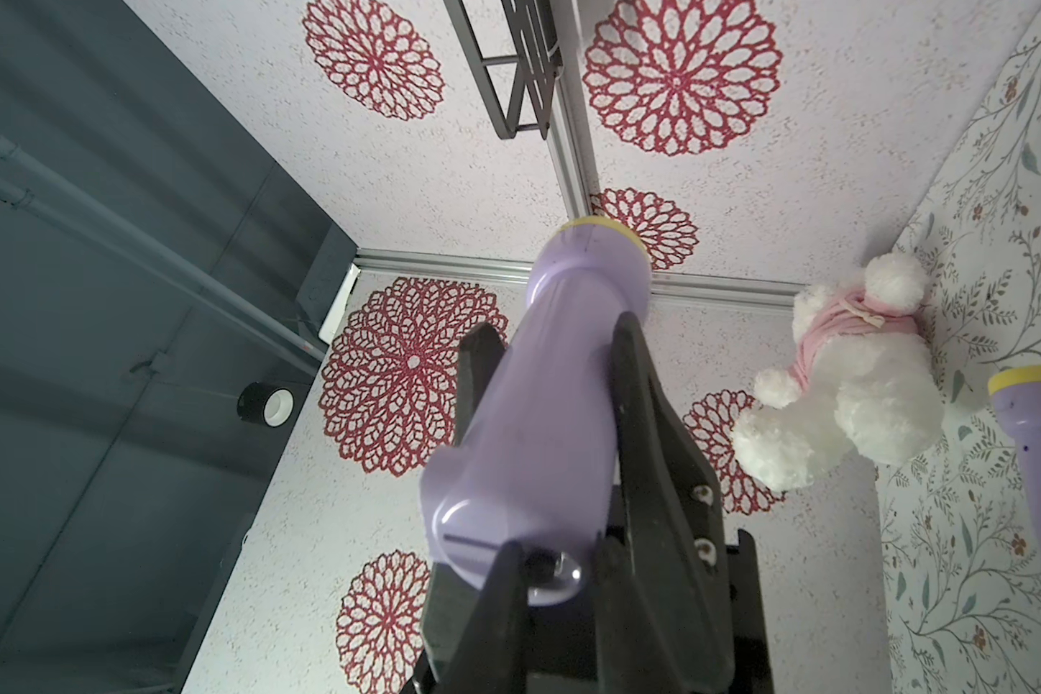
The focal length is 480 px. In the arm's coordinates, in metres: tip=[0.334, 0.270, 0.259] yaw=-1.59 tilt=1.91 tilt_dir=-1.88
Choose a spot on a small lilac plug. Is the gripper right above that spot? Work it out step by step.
Small lilac plug: at (560, 576)
Going straight down, the gripper lands at: (565, 571)
Offset right in the image ≈ -0.004 m
Offset up in the image ≈ -0.002 m
Image right, in the arm's axes = (cos(yaw), sin(yaw)) = (cos(-1.59), sin(-1.59)) = (-0.019, -1.000)
Image up, in the arm's axes = (-sin(yaw), cos(yaw)) = (1.000, -0.019)
Move = offset right × image right + offset up × image up = -0.004 × (-0.019, -1.000) + (-0.002) × (1.000, -0.019) = (-0.002, 0.004) m
Goal = tip + move = (0.334, 0.270) + (-0.002, 0.004) = (0.332, 0.274) m
Length of the move = √((-0.002)² + 0.004²) = 0.004 m
Lined up (within 0.02 m)? 0.004 < 0.02, so yes
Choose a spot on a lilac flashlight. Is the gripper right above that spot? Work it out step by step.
Lilac flashlight: at (548, 396)
Going straight down, the gripper lands at: (565, 571)
Offset right in the image ≈ 0.017 m (as if seen from straight overhead; perspective puts the point's pixel left of the landing spot)
Offset up in the image ≈ -0.026 m (as if seen from straight overhead; perspective puts the point's pixel above the landing spot)
Image right, in the arm's axes = (cos(yaw), sin(yaw)) = (cos(-1.59), sin(-1.59)) = (-0.019, -1.000)
Image up, in the arm's axes = (-sin(yaw), cos(yaw)) = (1.000, -0.019)
Move = offset right × image right + offset up × image up = 0.017 × (-0.019, -1.000) + (-0.026) × (1.000, -0.019) = (-0.026, -0.017) m
Goal = tip + move = (0.334, 0.270) + (-0.026, -0.017) = (0.308, 0.253) m
Length of the move = √((-0.026)² + (-0.017)²) = 0.031 m
Lined up (within 0.02 m)? 0.031 ≥ 0.02, so no
